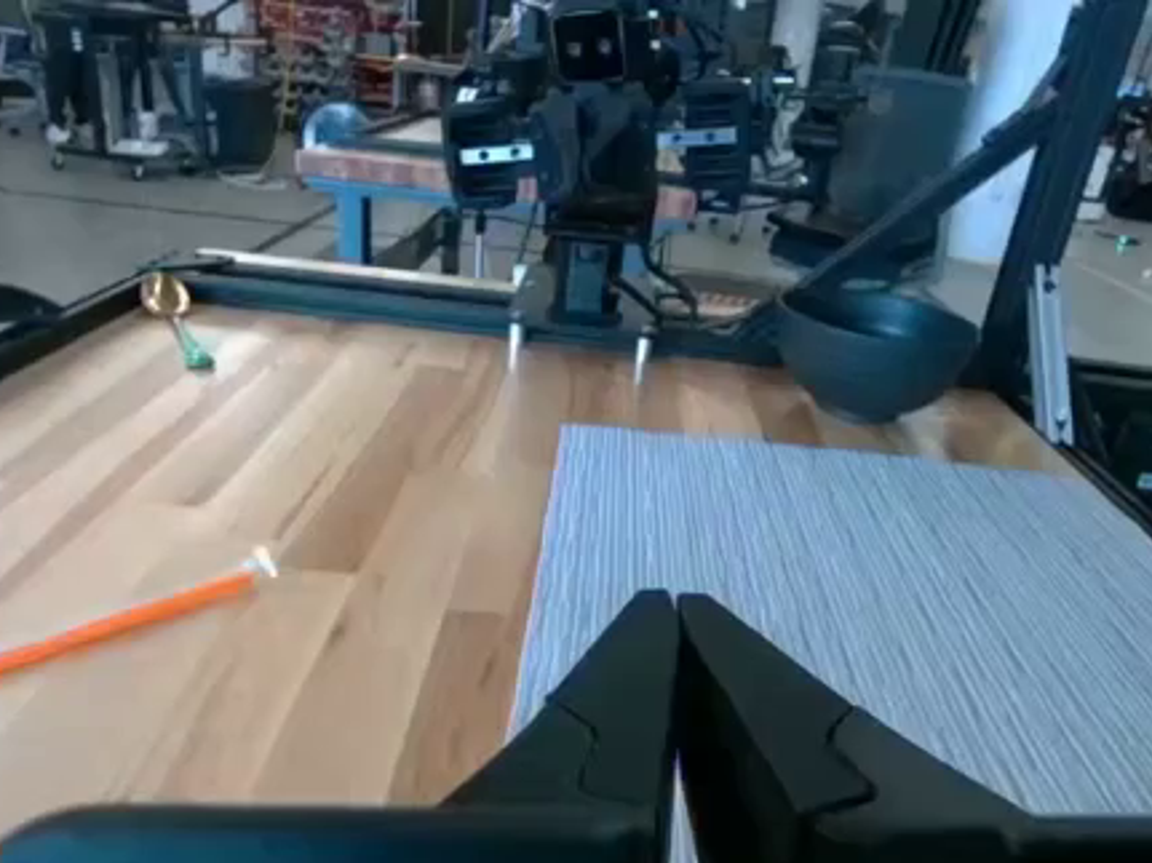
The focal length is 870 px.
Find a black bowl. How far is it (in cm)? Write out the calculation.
Location: (878, 348)
Endpoints: (784, 358), (968, 358)
Apparent span = 968 - 784 = 184 px
True span ≈ 13.1 cm
Distance = focal length × true span / apparent span = 870 × 13.1 / 184 = 61.9 cm
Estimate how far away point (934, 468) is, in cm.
58.7
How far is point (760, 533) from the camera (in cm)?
47.8
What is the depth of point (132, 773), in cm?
28.5
